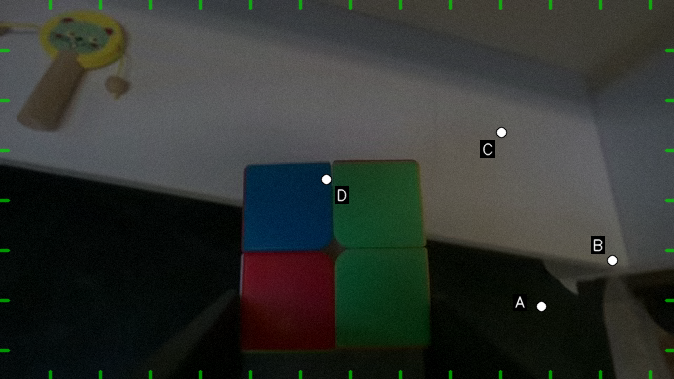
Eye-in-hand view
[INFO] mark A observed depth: 339 mm.
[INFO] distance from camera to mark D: 93 mm.
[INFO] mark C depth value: 304 mm.
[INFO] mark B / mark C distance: 135 mm.
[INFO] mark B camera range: 275 mm.
